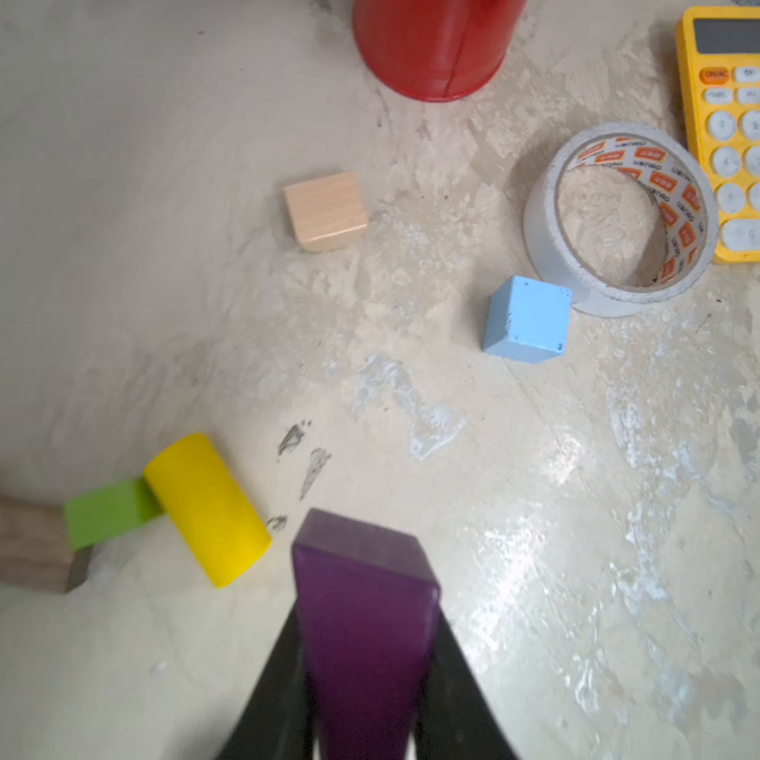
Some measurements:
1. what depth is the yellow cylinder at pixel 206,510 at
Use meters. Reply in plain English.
The camera sees the yellow cylinder at pixel 206,510 at a depth of 0.173 m.
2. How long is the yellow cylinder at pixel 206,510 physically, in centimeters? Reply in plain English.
Along its longest axis, the yellow cylinder at pixel 206,510 measures 5.7 cm.
